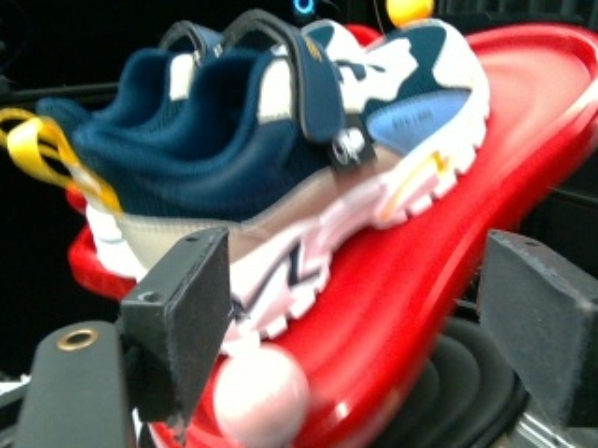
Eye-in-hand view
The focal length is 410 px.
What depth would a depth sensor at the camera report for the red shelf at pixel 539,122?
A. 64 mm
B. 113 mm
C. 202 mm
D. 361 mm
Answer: C
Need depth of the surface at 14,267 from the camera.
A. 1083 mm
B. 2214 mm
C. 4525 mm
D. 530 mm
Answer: A
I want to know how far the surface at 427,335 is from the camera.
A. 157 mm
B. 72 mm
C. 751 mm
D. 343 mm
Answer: A
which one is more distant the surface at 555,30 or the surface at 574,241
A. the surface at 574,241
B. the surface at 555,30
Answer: A
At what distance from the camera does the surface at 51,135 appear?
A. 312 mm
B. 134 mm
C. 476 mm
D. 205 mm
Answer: D
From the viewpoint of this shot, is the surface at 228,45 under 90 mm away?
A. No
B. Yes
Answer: A
